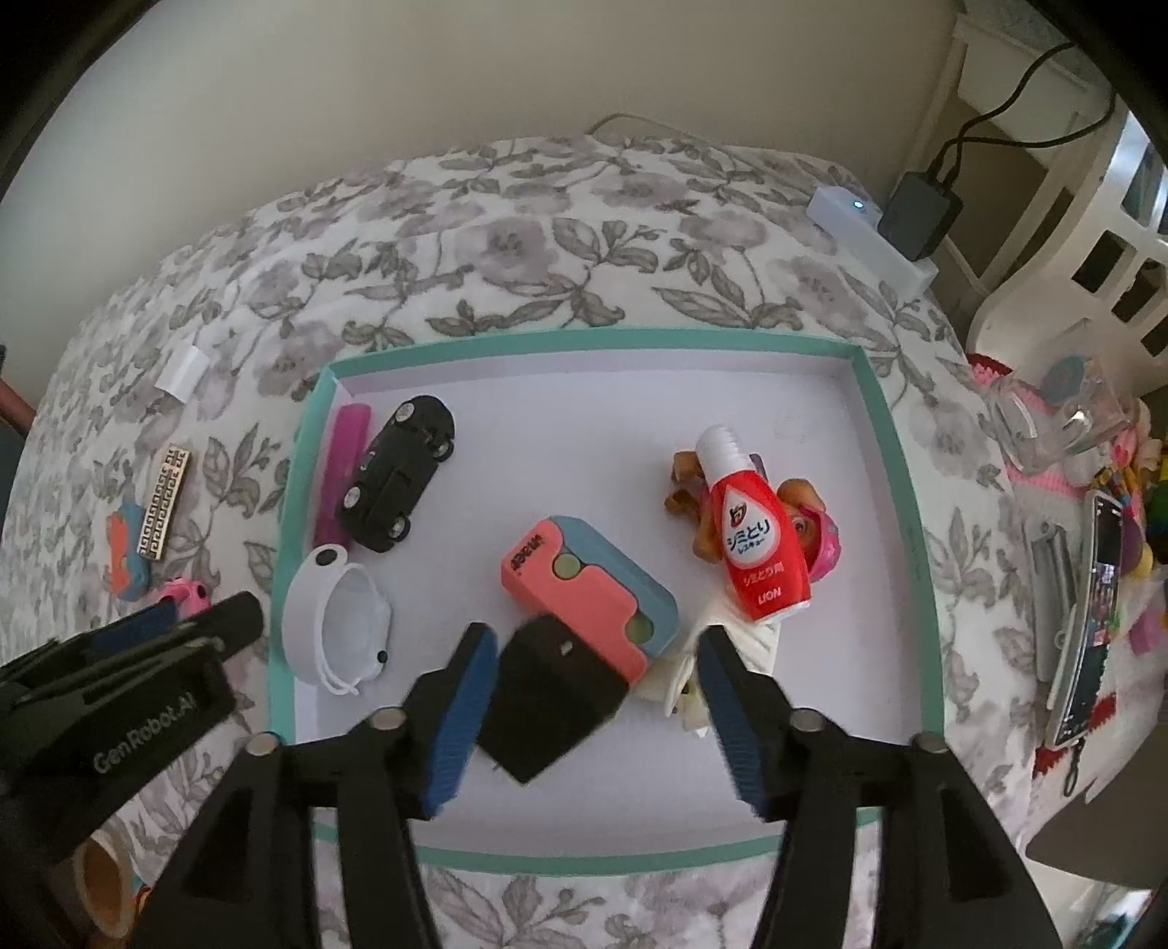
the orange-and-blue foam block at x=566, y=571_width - 3.7 cm
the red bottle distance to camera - 14.4 cm
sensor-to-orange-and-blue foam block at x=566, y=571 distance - 17.4 cm
